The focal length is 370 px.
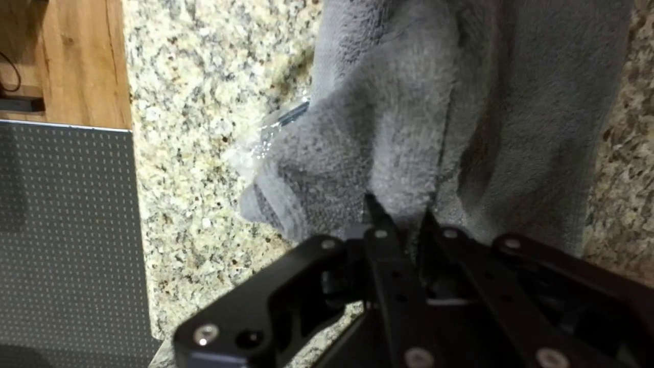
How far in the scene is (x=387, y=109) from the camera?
148 millimetres

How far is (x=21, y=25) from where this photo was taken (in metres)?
1.095

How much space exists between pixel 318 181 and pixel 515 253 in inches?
3.08

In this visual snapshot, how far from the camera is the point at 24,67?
3.725ft

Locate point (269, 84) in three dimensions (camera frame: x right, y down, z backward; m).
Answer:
(-0.049, -0.082, -0.307)

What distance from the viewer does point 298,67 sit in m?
0.302

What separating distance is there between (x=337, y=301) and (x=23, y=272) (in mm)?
1698

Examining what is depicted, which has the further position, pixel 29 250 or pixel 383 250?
pixel 29 250

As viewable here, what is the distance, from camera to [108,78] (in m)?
1.140

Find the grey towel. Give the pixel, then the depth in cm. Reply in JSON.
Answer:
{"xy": [409, 101], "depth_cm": 14.4}

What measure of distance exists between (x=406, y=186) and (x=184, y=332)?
3.74 inches

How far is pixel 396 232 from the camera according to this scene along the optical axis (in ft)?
0.439

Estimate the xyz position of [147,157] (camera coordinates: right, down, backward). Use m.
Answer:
(-0.161, -0.024, -0.331)

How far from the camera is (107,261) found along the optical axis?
134.9cm

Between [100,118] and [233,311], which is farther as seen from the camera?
[100,118]

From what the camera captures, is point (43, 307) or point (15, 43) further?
point (43, 307)

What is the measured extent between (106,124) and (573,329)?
4.430 feet

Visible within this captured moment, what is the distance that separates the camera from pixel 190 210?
347 millimetres
